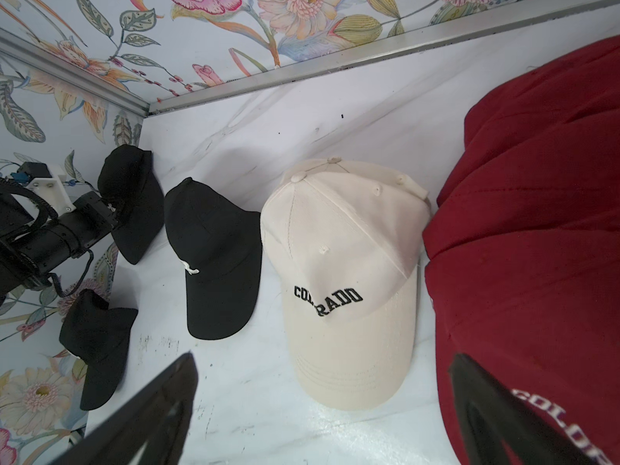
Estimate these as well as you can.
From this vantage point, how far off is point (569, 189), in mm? approximately 132 mm
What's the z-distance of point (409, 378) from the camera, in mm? approximately 267 mm
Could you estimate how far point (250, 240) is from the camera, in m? approximately 0.383 m
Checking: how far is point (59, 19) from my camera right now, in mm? approximately 428 mm
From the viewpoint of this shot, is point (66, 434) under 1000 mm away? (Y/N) Y
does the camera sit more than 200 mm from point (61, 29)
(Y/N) Y
